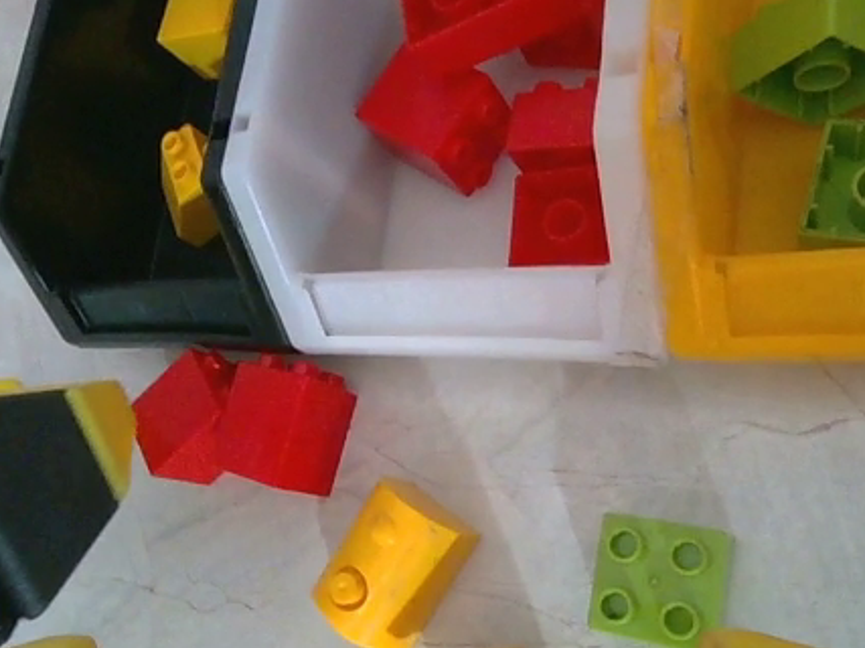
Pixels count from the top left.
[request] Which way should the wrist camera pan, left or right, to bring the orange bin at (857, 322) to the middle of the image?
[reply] right
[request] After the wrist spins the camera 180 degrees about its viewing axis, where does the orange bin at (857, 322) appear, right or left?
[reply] left
